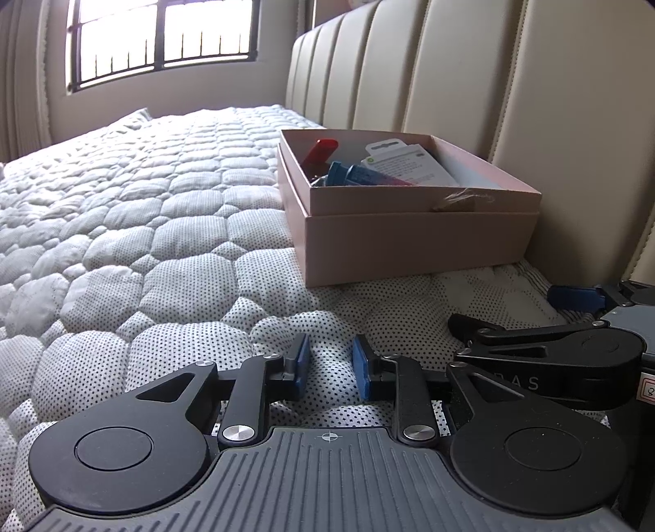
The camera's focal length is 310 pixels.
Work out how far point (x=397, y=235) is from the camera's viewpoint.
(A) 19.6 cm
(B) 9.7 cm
(A) 19.6 cm
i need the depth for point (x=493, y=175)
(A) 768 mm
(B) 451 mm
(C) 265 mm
(C) 265 mm
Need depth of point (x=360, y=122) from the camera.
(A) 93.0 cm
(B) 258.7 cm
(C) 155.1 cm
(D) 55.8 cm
(D) 55.8 cm
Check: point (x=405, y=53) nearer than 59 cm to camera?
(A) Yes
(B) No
(A) Yes
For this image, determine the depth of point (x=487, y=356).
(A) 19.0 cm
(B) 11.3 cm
(B) 11.3 cm
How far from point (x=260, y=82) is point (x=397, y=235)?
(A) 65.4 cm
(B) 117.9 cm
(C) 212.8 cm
(C) 212.8 cm
